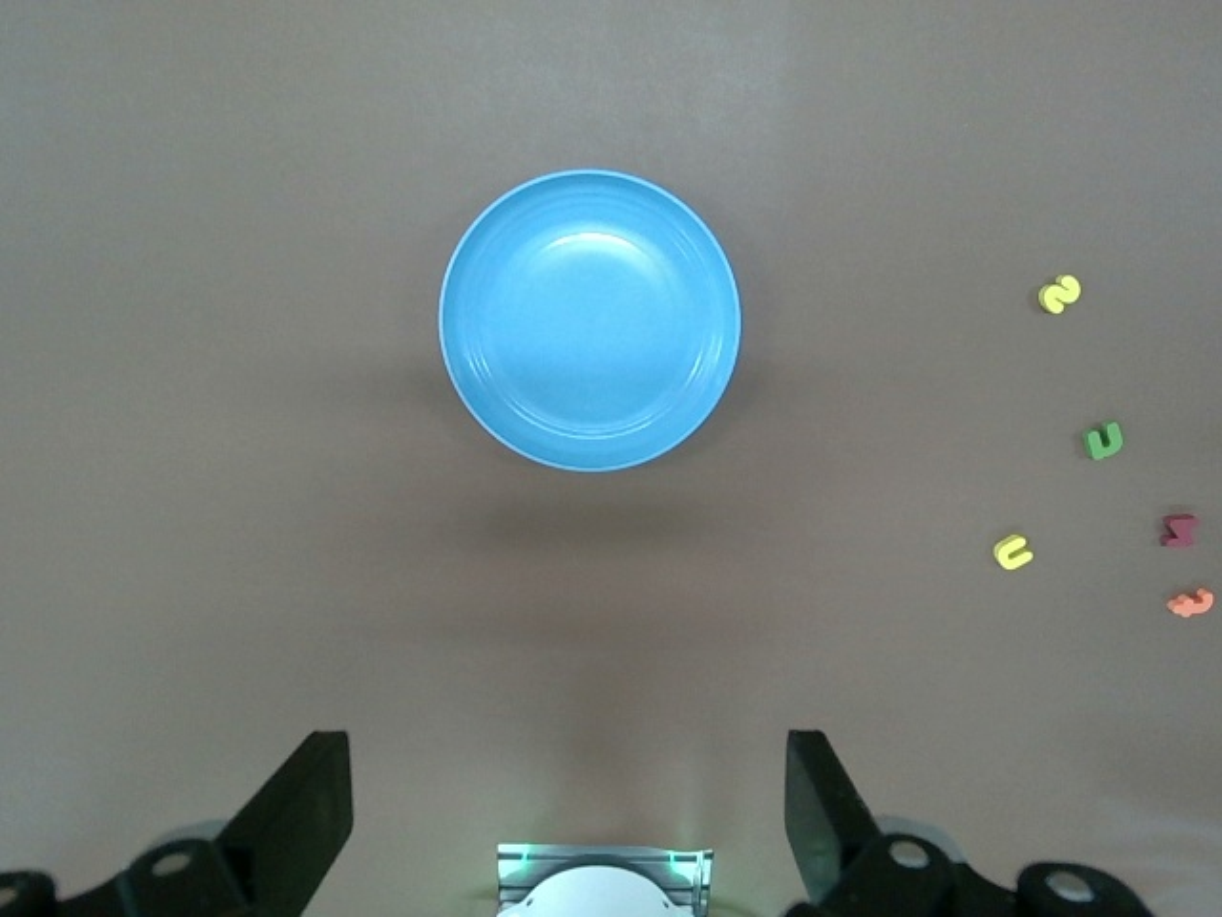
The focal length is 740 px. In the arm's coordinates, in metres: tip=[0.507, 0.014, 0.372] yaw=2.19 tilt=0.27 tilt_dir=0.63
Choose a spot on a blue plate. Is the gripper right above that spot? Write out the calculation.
Blue plate: at (592, 295)
Spot straight below the gripper: (598, 366)
Offset right in the picture ~ -0.003 m
Offset up in the picture ~ 0.049 m
Picture right, in the arm's axes = (cos(yaw), sin(yaw)) = (cos(2.19), sin(2.19)) = (-0.580, 0.814)
Picture up, in the arm's axes = (-sin(yaw), cos(yaw)) = (-0.814, -0.580)
Move = offset right * picture right + offset up * picture up = -0.003 * (-0.580, 0.814) + 0.049 * (-0.814, -0.580) = (-0.038, -0.031) m
Target = tip + move = (0.507, 0.014) + (-0.038, -0.031) = (0.469, -0.017) m
Length of the move = sqrt((-0.038)**2 + (-0.031)**2) = 0.049 m
Lined up (within 0.02 m)? 0.049 >= 0.02, so no
